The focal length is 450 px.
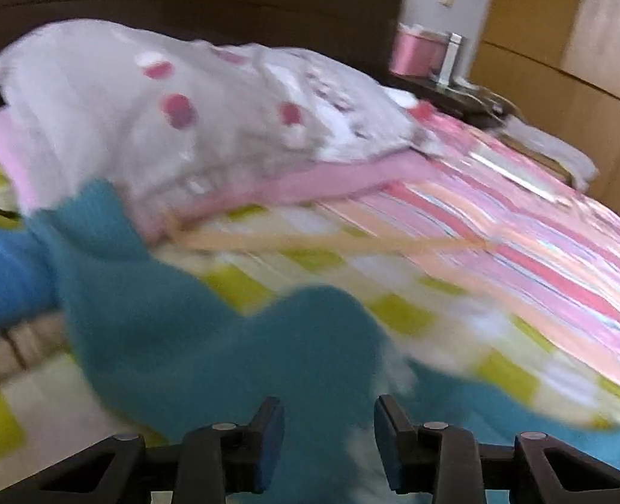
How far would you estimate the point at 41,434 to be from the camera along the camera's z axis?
0.219m

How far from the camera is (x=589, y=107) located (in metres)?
1.668

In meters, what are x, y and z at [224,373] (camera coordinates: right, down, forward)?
(-0.046, 0.064, 0.230)

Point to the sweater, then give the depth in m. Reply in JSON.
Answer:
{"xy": [305, 352], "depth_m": 0.254}

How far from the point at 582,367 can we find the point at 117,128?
503 millimetres

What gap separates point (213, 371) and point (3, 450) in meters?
0.146

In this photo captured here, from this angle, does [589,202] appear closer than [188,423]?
No

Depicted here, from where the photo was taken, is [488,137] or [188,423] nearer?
[188,423]

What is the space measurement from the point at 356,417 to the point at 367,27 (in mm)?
1136

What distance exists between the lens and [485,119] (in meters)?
1.252

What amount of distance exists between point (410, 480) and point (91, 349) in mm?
227

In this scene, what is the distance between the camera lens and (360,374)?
27.0 centimetres

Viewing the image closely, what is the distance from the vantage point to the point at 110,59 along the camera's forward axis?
1.309 feet

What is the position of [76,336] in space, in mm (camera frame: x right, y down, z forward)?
(-147, 49, 251)

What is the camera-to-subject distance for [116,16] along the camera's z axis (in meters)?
0.617

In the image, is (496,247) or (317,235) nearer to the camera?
(317,235)

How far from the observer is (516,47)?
5.951 feet

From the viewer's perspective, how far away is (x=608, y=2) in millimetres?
1441
